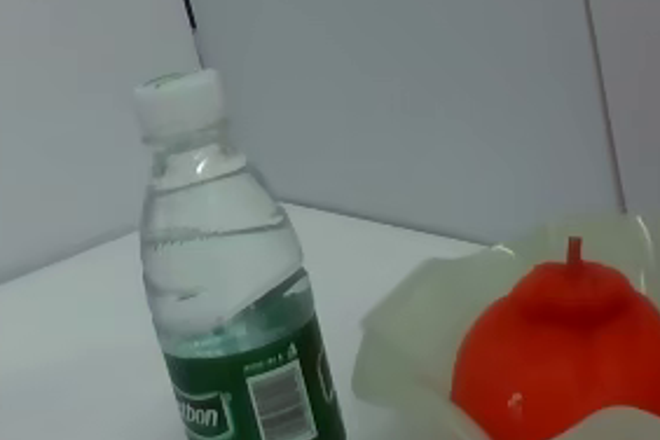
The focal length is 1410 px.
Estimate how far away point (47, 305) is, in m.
0.903
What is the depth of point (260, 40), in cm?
94.2
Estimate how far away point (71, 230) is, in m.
1.005
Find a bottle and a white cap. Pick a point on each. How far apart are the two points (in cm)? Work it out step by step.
Bottle: at (223, 258), depth ≈ 50.5 cm
White cap: at (176, 104), depth ≈ 49.6 cm
Gap across the image ≈ 5.7 cm
Depth gap = 50.5 - 49.6 = 0.9 cm
Distance = √(gap across the image² + depth gap²) = √(5.7² + 0.9²) = 5.8 cm
